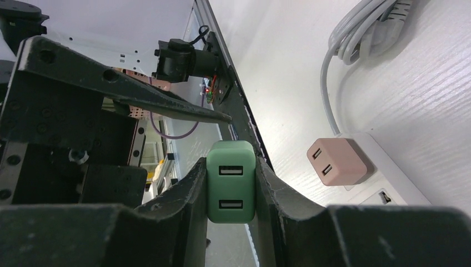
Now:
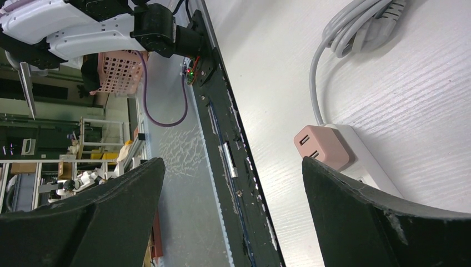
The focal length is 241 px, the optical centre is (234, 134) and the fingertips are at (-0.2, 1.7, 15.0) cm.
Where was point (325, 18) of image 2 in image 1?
[332, 24]
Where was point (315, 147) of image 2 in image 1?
[327, 161]
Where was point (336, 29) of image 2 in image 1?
[341, 36]
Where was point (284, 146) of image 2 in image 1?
[303, 158]
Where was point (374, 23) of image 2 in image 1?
[380, 26]
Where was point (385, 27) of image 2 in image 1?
[392, 29]
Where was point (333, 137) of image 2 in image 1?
[348, 148]
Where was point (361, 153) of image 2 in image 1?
[382, 162]
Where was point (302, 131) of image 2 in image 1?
[314, 145]
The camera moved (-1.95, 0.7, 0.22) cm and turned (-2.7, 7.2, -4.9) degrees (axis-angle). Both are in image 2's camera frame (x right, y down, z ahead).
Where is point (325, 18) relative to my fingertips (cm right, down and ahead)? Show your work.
In image 1: (332, 24)
Lens distortion: small
With the camera's turn undone = (332, 24) rotated by (2.7, -7.2, 4.9) degrees = (309, 23)
Shift in x = 309 - 325 = -16 px
Pixels from centre = 309 - 234 = 75 px
Depth = (focal length * move right - pixels from centre * move ahead) / shift = (241 * (-1.95) - 75 * 0.22) / (-16) = (-469.95 - 16.5) / (-16) = -486.45 / (-16) = 30.4 cm
Right of the camera = (x - centre x) * depth / focal length = (325 - 234) * 30.4 / 241 = 11.5 cm
Down from the camera = (y - centre y) * depth / focal length = (18 - 134) * 30.4 / 241 = -14.6 cm
From the fingertips = (right, down, depth) - fingertips = (11.5, -14.6, 30.4) - (-0.2, 1.7, 15.0) = (11.7, -16.3, 15.4) cm
Between the fingers? no
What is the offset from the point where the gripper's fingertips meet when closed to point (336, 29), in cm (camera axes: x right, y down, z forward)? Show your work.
In image 1: (341, 36)
Lens distortion: small
With the camera's turn undone = (341, 36) rotated by (2.7, -7.2, 4.9) degrees = (316, 36)
Shift in x = 316 - 336 = -20 px
Pixels from centre = 316 - 234 = 82 px
Depth = (focal length * move right - pixels from centre * move ahead) / shift = (241 * (-1.95) - 82 * 0.22) / (-20) = (-469.95 - 18.04) / (-20) = -487.99 / (-20) = 24.4 cm
Right of the camera ≈ 10.5 cm
Down from the camera ≈ -10.7 cm
From the fingertips = (right, down, depth) - fingertips = (10.5, -10.7, 24.4) - (-0.2, 1.7, 15.0) = (10.7, -12.4, 9.4) cm
Between the fingers? no
